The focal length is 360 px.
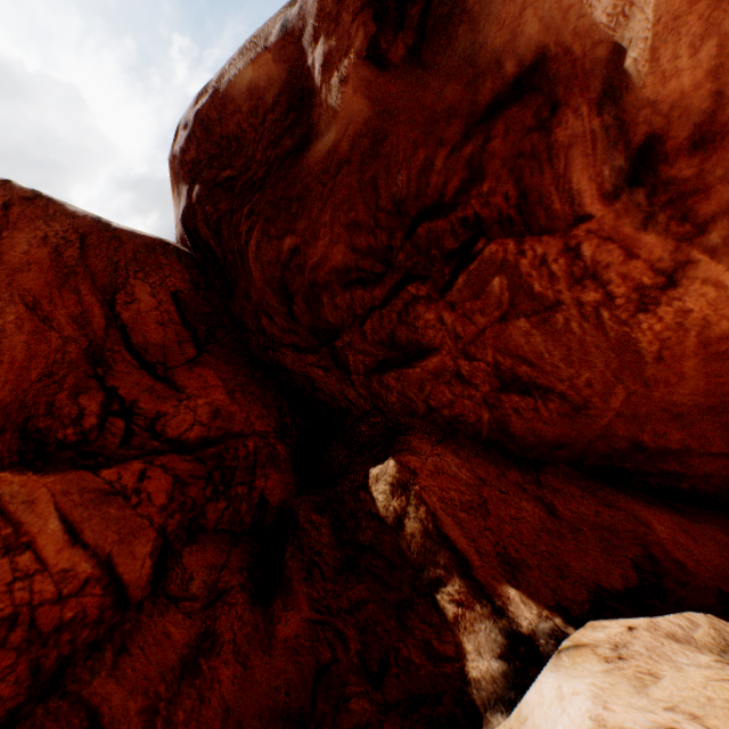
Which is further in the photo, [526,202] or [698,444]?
[698,444]

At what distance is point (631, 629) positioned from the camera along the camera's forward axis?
3.57 meters

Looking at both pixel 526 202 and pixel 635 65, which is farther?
pixel 526 202

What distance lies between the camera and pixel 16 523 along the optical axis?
549 cm

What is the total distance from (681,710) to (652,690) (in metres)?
0.23

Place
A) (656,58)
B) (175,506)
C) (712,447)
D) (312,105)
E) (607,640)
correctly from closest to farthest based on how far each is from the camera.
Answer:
(607,640) < (656,58) < (712,447) < (175,506) < (312,105)

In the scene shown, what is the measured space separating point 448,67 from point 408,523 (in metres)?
7.83

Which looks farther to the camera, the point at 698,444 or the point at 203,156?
the point at 203,156

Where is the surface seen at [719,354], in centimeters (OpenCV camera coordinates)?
(481, -13, 495)

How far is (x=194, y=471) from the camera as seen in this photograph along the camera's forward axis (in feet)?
26.8

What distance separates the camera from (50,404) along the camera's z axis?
6961 mm

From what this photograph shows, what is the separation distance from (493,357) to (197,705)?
663 centimetres

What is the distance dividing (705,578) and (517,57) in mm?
8145

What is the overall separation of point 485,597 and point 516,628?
1.63 ft

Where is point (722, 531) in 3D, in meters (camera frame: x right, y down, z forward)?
(6.34, 2.95, 6.45)

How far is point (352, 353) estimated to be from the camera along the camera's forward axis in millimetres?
8531

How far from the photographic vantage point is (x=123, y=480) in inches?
266

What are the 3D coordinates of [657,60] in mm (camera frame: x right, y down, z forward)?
(3297, -3413, 4098)

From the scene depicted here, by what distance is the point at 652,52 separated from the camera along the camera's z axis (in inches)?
162

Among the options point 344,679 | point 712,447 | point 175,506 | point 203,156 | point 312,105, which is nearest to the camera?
point 344,679

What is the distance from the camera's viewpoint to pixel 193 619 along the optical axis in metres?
5.77

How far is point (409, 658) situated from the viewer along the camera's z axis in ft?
16.9

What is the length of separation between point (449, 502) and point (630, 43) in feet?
22.1
